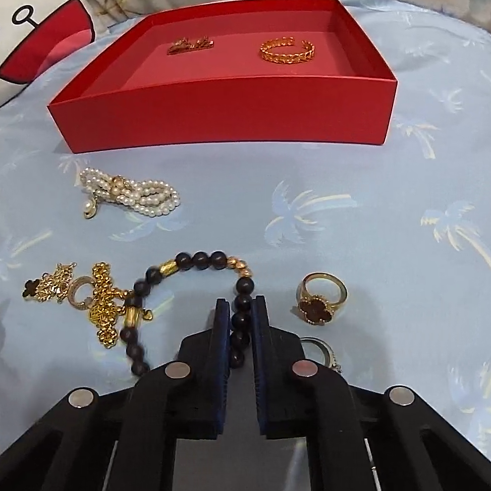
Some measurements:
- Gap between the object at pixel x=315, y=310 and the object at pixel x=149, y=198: 8.2 centimeters
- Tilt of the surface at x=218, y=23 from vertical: 3°
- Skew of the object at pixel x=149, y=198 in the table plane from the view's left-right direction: 7°
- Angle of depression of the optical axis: 54°
